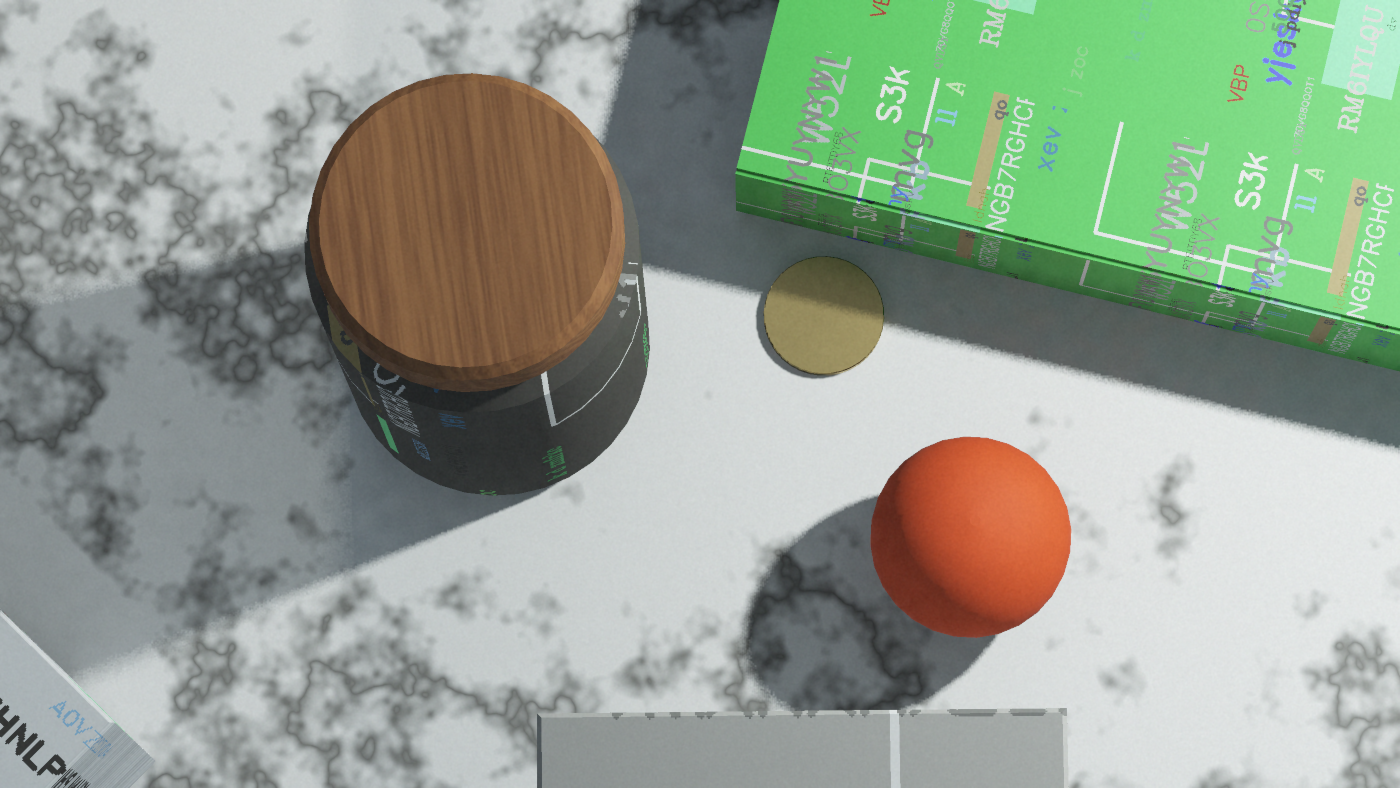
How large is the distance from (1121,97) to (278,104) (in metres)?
0.174

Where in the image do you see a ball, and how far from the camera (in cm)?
[970, 537], 93.4 cm

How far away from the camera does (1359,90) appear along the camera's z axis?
0.957 meters

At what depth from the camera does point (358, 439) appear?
0.980 metres

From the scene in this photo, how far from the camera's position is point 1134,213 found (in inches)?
37.50

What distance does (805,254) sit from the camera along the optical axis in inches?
38.81

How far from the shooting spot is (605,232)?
2.849 ft

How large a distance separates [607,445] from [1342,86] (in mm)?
163

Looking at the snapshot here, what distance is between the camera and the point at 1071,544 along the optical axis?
3.195ft

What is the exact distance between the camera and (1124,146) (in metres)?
0.955

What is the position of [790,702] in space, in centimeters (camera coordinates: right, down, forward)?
(1.8, 6.2, 96.8)

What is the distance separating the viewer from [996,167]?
0.955 m

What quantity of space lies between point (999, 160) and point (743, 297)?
0.064 metres

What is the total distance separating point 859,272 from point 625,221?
107 mm

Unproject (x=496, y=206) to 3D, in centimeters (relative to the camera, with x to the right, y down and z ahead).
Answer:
(-3.7, -3.4, 86.9)

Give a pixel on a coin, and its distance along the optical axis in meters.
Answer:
(823, 315), 0.981 meters
